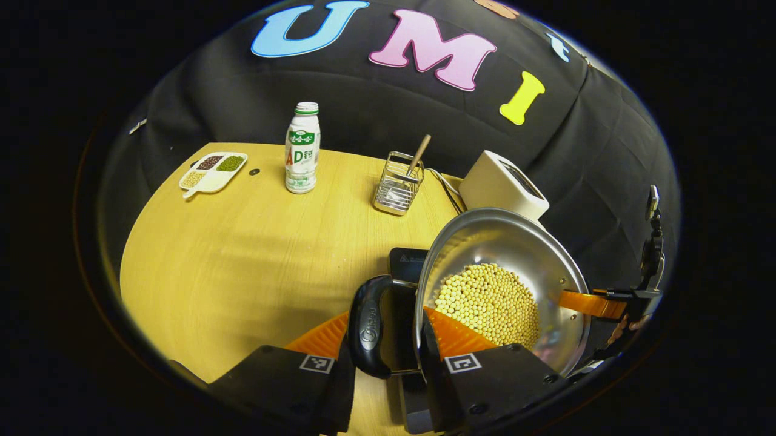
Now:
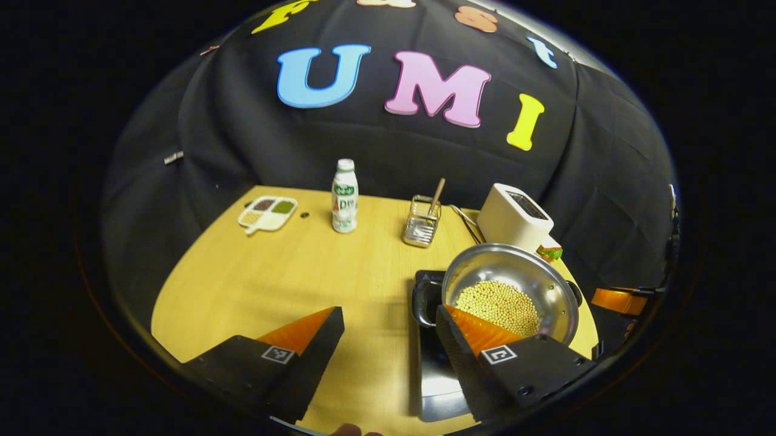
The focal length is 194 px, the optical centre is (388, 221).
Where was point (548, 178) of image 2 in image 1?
[533, 158]
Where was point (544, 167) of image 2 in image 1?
[532, 145]
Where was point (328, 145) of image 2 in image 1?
[295, 95]
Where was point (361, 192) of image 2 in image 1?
[325, 145]
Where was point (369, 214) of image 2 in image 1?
[332, 171]
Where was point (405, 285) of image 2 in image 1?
[373, 265]
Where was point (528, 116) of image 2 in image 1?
[526, 93]
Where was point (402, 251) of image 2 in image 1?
[371, 219]
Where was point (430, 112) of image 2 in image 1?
[421, 68]
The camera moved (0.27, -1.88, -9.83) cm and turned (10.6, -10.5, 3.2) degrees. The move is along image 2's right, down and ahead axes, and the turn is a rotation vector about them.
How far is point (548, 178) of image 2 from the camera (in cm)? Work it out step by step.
In image 1: (533, 158)
Lens distortion: too large to triangulate
Estimated depth ~ 69.3 cm
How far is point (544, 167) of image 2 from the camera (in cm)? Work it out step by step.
In image 1: (532, 145)
Lens distortion: too large to triangulate
Estimated depth ~ 65.8 cm
